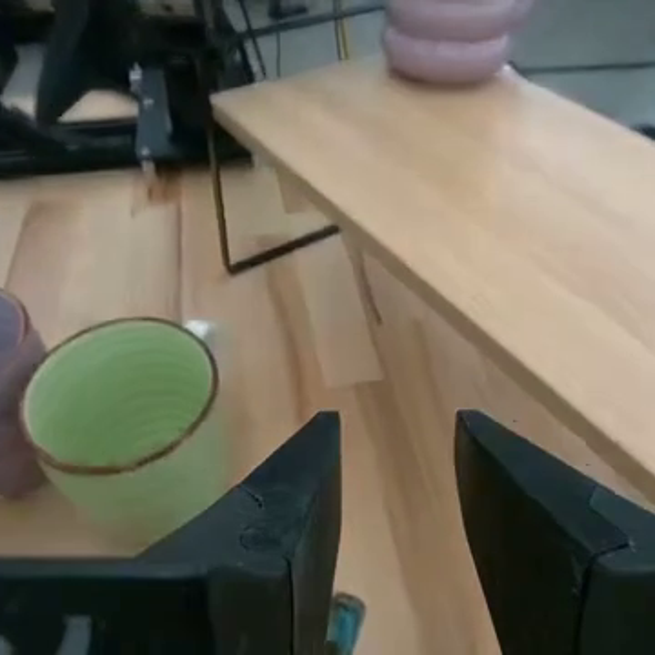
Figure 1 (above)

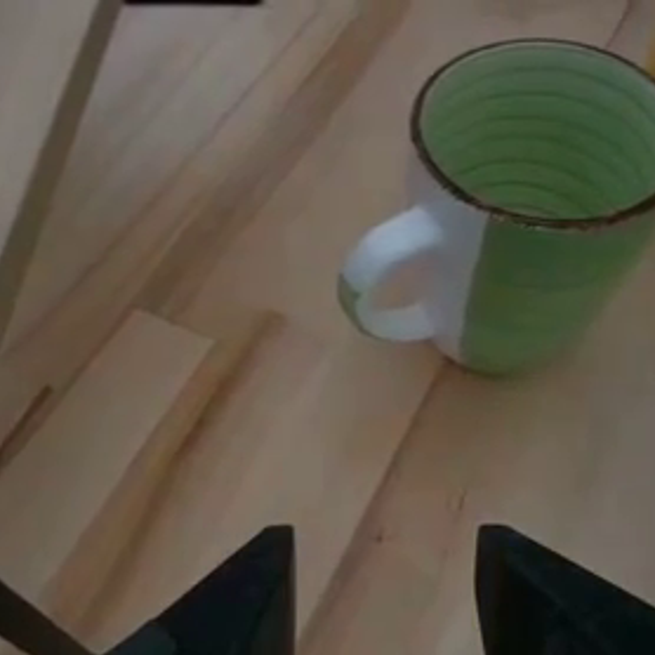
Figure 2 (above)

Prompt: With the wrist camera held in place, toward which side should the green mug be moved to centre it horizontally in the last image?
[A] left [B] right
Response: A

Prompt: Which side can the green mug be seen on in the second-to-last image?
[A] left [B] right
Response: A

